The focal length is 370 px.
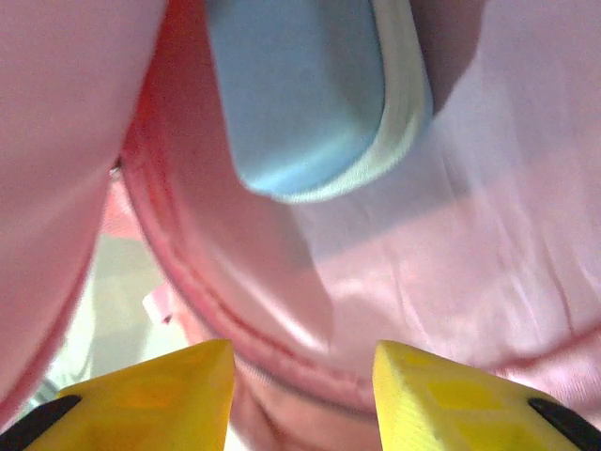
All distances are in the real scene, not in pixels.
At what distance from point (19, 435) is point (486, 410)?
0.07 meters

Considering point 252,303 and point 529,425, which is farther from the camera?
point 252,303

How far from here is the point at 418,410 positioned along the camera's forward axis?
6.1 cm

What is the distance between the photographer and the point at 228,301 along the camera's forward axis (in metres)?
0.20

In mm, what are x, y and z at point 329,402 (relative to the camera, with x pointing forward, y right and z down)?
(166, 14, 80)

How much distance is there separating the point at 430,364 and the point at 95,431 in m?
0.06

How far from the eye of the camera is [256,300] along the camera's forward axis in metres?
0.19

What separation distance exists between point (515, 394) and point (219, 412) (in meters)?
0.06

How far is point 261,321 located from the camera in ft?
0.62

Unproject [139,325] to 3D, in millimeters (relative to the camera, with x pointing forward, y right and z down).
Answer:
(361, -157, 98)

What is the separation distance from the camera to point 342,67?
10.5 cm

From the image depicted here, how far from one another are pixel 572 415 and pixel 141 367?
0.256ft

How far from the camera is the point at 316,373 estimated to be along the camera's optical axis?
170mm

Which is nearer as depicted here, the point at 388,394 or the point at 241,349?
the point at 388,394

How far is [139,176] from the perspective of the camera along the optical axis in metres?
0.21

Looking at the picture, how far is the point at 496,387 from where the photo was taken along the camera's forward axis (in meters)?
0.07

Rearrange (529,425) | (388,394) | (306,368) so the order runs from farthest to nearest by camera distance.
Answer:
(306,368), (388,394), (529,425)
